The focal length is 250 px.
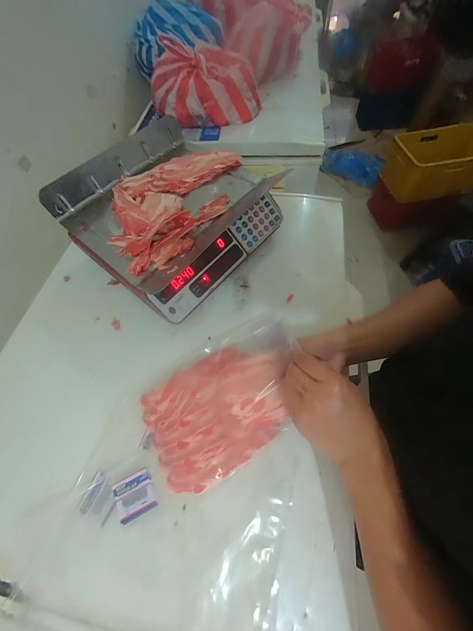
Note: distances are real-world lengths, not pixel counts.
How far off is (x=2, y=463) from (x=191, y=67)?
1.070 metres

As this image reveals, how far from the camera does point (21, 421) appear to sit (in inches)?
16.59

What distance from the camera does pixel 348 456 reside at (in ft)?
0.901

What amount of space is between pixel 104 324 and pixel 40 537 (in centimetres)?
32.6

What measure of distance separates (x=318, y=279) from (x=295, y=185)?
0.527 metres

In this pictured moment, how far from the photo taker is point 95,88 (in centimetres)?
79.1

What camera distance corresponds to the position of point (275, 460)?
1.196ft

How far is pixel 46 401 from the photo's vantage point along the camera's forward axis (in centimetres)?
43.8

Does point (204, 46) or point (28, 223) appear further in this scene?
point (204, 46)

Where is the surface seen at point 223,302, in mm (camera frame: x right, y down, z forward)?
(-26, -26, 516)

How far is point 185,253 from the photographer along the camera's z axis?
0.413m

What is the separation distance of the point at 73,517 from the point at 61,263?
19.50 inches

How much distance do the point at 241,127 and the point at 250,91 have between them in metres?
0.102

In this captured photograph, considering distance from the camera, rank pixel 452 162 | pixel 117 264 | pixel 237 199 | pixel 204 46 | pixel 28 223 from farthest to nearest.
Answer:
1. pixel 452 162
2. pixel 204 46
3. pixel 28 223
4. pixel 237 199
5. pixel 117 264

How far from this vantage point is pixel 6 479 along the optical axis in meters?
0.379

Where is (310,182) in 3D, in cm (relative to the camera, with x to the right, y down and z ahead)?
(25.8, -46.3, 87.5)

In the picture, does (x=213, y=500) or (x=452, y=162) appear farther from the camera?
(x=452, y=162)

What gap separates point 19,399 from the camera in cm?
44.0

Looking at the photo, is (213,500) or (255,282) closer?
(213,500)

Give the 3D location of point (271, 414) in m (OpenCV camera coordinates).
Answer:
(0.049, 0.135, 0.346)

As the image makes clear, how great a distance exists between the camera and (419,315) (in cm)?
38.0

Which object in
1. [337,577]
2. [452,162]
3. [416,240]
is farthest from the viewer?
[416,240]

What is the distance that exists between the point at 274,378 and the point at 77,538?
0.339 meters
